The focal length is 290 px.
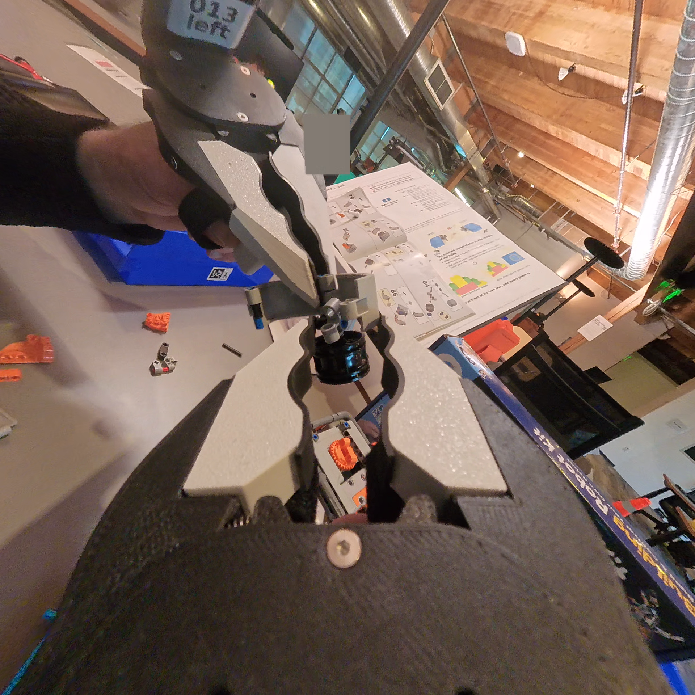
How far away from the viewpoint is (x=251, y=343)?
1.553ft

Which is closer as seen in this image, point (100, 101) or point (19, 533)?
point (19, 533)

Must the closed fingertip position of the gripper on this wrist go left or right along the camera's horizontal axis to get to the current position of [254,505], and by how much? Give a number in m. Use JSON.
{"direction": "left", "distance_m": 0.021}

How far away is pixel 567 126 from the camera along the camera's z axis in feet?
12.719

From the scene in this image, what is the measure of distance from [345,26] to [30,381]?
6924 millimetres

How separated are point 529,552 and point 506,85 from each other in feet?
20.664

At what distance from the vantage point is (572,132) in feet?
12.624

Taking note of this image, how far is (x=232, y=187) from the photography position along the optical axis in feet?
0.499

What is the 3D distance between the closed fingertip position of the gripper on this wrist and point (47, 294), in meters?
0.369

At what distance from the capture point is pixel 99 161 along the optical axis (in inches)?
7.75

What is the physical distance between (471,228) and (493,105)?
20.341 feet

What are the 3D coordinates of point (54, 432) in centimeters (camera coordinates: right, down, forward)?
(-24.2, 7.0, 24.1)

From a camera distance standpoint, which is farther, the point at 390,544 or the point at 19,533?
the point at 19,533

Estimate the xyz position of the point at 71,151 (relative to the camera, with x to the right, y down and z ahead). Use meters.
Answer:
(-0.190, -0.135, 0.201)

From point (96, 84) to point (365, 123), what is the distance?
81.8 cm

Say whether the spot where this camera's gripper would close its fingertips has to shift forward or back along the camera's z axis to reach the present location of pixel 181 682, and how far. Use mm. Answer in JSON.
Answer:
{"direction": "back", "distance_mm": 116}

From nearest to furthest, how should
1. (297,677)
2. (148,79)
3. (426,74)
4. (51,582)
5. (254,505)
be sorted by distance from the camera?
(297,677)
(254,505)
(148,79)
(51,582)
(426,74)

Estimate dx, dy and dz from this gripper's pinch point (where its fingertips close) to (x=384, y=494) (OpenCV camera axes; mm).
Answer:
(30, 135, 86)

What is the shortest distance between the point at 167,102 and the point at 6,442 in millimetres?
266

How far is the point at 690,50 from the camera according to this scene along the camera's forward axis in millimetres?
1669

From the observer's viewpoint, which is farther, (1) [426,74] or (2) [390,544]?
(1) [426,74]

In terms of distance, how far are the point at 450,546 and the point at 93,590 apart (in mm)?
59

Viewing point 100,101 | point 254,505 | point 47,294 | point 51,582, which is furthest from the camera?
point 100,101

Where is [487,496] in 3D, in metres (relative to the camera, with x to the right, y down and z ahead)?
(0.030, 0.031, 0.062)

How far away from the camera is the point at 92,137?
197mm

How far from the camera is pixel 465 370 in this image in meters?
0.344

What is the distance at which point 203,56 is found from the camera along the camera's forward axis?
0.167 m
